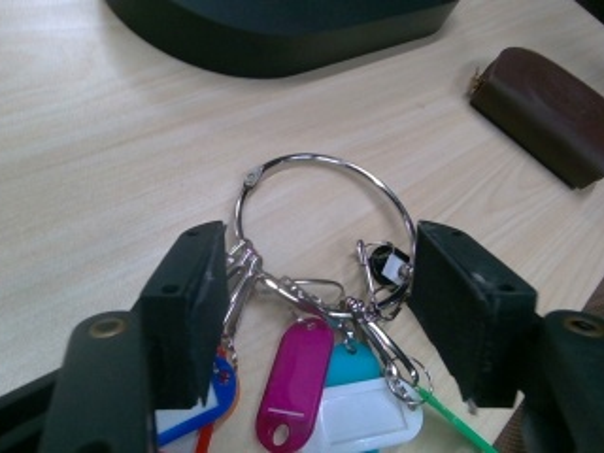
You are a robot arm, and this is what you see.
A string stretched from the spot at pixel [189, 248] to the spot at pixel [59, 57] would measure 6.2 inches.
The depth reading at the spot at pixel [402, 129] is 10.0 inches.
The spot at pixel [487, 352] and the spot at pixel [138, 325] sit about 2.4 inches from each other.
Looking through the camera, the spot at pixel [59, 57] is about 7.3 inches away.
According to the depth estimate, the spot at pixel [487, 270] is 3.1 inches from the camera.
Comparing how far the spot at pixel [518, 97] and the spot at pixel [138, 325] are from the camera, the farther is the spot at pixel [518, 97].
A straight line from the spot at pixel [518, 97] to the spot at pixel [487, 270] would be 9.6 inches long.
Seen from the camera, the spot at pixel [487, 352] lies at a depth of 2.9 inches.
